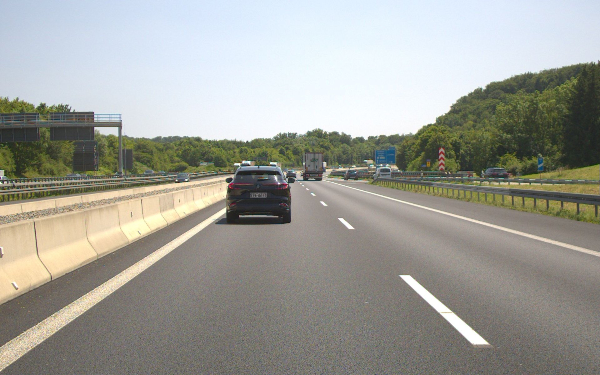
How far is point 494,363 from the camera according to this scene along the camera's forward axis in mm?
8333

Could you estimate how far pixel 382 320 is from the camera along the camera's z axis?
1068 centimetres

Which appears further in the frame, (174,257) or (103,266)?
(174,257)

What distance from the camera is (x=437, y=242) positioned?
21731 mm

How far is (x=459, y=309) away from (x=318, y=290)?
2.31 metres

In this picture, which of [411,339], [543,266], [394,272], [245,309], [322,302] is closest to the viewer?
[411,339]

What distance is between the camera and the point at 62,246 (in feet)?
49.9

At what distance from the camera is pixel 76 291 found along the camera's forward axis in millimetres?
13015

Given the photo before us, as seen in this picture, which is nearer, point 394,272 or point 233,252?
point 394,272

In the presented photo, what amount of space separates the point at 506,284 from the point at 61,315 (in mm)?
5953

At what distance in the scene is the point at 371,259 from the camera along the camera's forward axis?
17.0 meters

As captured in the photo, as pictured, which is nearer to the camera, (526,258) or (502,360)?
(502,360)

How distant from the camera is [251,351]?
8756mm

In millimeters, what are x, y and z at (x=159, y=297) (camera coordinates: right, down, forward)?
(-1589, 1301, 12267)

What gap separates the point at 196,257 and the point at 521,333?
29.4 ft

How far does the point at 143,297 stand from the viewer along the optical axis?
12280 mm

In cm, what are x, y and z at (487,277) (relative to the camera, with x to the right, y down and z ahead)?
(265, 130, 1498)

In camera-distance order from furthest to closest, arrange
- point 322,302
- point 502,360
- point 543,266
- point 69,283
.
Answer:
point 543,266
point 69,283
point 322,302
point 502,360

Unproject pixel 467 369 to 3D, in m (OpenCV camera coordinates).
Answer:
(1.29, 1.40, 8.11)

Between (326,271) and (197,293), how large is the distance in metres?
3.21

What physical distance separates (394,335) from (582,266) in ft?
25.5

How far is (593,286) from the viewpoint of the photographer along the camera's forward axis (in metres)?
13.8

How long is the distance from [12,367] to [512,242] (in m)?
15.0
